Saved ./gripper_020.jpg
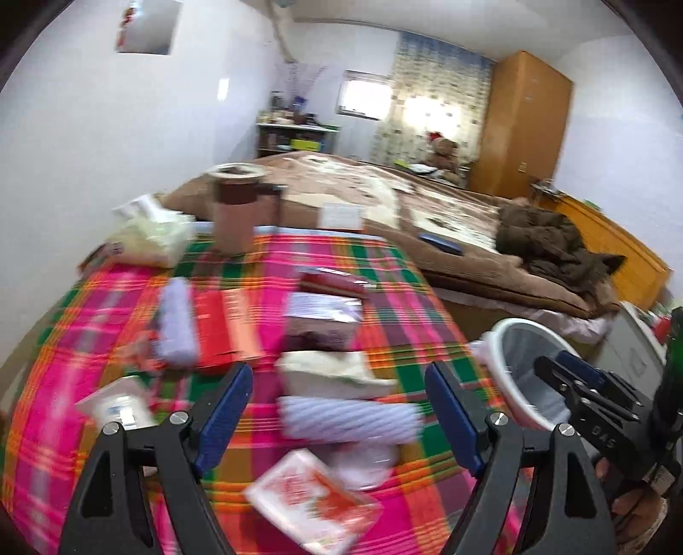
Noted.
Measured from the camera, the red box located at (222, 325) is two hundred fifty-two millimetres away.
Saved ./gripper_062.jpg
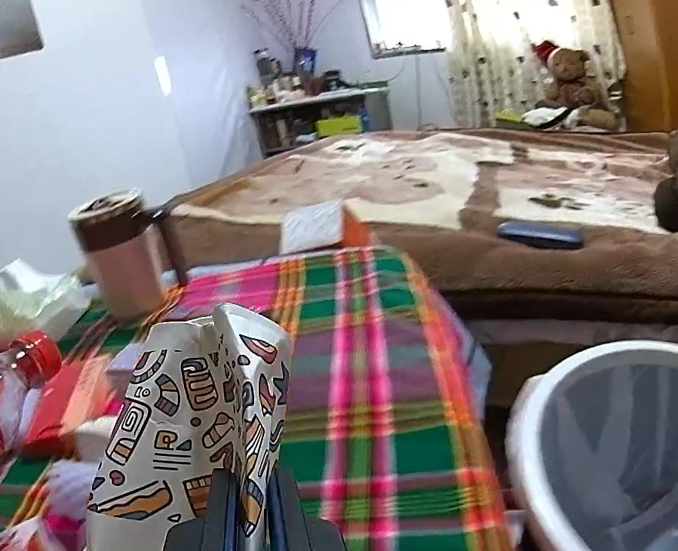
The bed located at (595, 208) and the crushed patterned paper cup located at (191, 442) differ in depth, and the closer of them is the crushed patterned paper cup.
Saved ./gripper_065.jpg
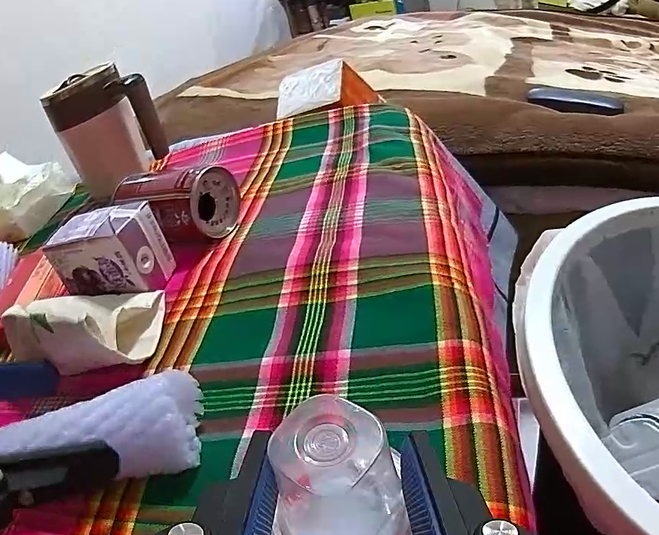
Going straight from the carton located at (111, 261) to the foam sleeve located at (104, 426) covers one hundred twenty-eight millimetres.
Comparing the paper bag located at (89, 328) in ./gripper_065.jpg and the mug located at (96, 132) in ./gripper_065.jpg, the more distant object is the mug.
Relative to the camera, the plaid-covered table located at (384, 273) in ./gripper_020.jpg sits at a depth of four hundred twenty-five millimetres.
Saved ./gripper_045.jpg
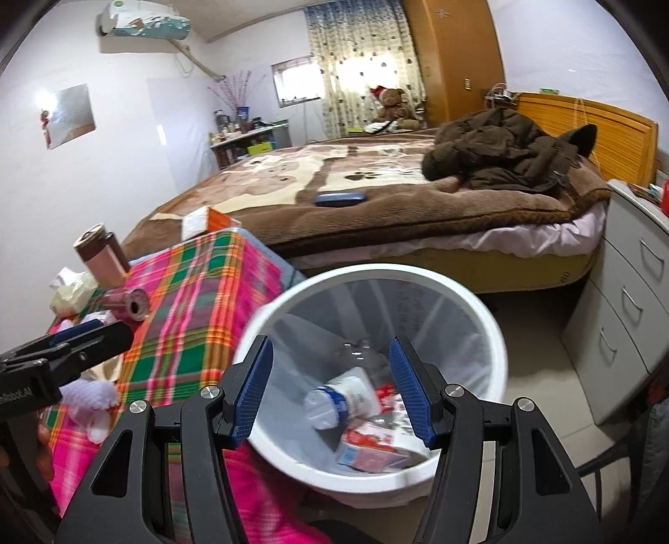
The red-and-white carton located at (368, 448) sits two hundred twelve millimetres from the camera.
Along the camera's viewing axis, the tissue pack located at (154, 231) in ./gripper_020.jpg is three hundred eleven millimetres out.
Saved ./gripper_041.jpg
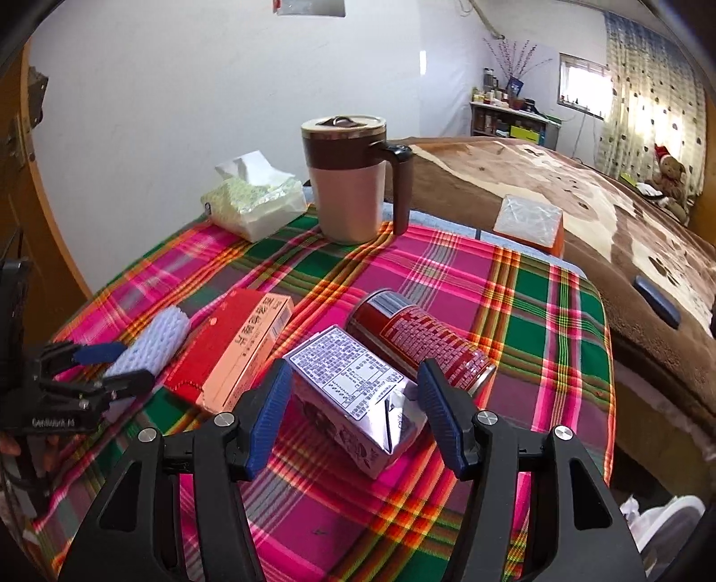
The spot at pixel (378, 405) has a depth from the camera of one hundred twelve millimetres.
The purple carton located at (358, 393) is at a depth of one hundred sixteen millimetres.
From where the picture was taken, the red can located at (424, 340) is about one hundred forty-one millimetres away.
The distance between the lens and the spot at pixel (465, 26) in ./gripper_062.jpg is two thousand three hundred twenty-four millimetres.
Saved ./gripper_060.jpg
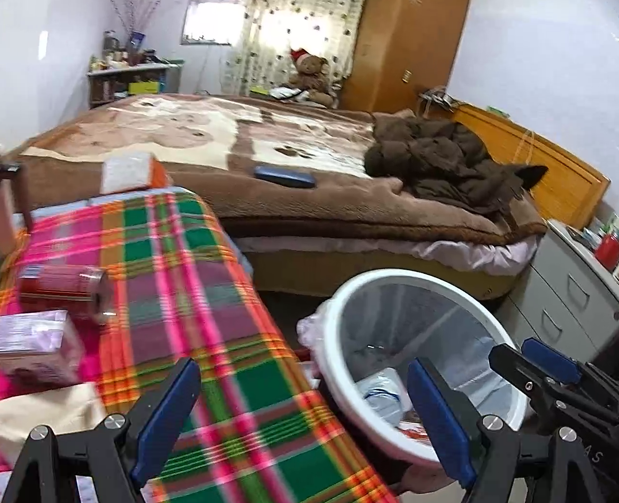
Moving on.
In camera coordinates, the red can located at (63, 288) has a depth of one hundred seventy-one millimetres.
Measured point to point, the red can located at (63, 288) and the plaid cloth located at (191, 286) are one hundred twenty-three millimetres apart.
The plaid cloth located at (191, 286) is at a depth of two hundred sixty-six millimetres.
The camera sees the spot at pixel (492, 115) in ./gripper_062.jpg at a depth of two thousand four hundred eighty-seven millimetres.
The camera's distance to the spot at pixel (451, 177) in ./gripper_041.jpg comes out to six hundred one millimetres.
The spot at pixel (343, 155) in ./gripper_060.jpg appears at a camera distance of one thousand fifty-six millimetres.
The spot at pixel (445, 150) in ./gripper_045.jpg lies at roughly six hundred forty-two millimetres from the camera.
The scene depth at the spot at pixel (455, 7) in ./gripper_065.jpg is two thousand three hundred nineteen millimetres.
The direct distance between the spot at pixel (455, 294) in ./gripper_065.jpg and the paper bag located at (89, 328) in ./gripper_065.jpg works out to one hundred sixty-four millimetres.
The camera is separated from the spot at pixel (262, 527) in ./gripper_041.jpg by one hundred seven millimetres.
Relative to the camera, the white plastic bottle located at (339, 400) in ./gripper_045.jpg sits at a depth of two hundred thirty-nine millimetres.
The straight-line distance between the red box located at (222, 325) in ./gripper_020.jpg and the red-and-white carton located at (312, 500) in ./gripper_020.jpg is one hundred eighty-nine millimetres.
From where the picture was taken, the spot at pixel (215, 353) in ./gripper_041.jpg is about one hundred seventy-seven millimetres away.
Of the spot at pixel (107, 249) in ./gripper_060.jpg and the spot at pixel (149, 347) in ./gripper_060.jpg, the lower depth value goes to the spot at pixel (149, 347) in ./gripper_060.jpg.
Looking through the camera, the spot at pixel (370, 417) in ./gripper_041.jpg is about one hundred eight millimetres away.
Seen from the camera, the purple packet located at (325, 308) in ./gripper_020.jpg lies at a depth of two hundred fifty-one millimetres.
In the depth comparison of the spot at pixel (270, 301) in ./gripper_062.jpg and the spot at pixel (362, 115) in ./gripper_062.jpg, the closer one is the spot at pixel (270, 301) in ./gripper_062.jpg.
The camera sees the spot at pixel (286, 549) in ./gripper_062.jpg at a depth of seventy-nine millimetres.
